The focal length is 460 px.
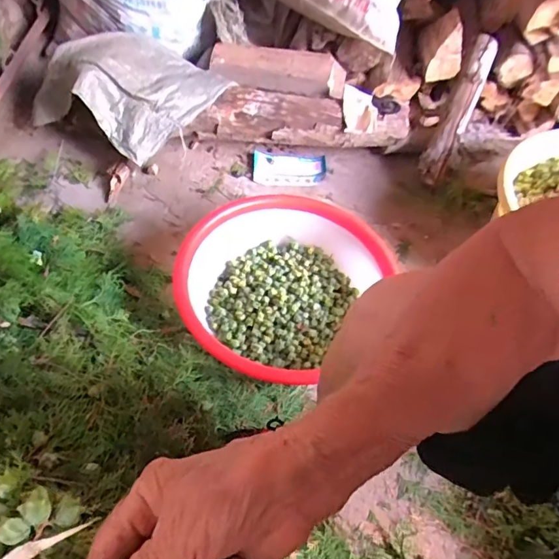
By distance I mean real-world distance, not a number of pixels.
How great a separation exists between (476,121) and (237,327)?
77.7cm

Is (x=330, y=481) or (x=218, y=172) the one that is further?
(x=218, y=172)

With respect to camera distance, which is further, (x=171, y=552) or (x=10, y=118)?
(x=10, y=118)

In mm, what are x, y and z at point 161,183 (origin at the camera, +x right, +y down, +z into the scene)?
(-254, -205, 986)

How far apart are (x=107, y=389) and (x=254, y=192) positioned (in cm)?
58.5

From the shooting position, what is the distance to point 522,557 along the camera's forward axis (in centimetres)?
62.4

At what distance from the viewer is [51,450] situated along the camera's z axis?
0.459m

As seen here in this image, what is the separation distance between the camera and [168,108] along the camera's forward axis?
2.985ft

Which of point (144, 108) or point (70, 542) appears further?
point (144, 108)

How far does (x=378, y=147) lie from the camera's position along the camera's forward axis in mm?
1053

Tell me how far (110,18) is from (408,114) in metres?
0.657

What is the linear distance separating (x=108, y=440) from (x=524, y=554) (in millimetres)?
569

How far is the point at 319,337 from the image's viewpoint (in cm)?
77.9

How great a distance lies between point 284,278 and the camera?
33.21 inches

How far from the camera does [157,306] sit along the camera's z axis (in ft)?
2.703

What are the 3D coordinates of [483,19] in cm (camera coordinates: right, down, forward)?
(47.2, -60.1, 109.7)

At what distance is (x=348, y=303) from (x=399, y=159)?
0.443 m

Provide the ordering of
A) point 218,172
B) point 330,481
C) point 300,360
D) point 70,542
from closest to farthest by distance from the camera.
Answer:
1. point 330,481
2. point 70,542
3. point 300,360
4. point 218,172

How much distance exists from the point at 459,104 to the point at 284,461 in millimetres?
1019

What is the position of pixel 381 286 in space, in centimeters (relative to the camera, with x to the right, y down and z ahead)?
(7.8, 0.6, 35.7)

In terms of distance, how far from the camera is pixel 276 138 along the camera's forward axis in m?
0.986

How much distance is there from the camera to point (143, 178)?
989 millimetres

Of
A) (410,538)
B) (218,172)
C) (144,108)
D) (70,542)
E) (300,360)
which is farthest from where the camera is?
(218,172)
